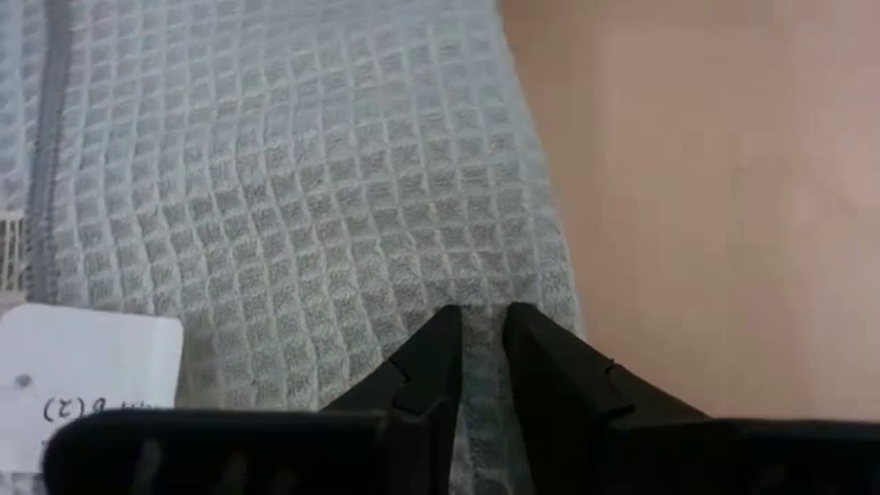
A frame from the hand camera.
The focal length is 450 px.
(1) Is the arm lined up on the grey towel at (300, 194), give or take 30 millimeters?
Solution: No.
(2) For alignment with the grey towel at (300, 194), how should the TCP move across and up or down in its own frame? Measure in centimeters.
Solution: Left 4 centimeters, up 3 centimeters.
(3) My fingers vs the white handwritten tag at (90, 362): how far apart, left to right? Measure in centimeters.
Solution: Left 9 centimeters.
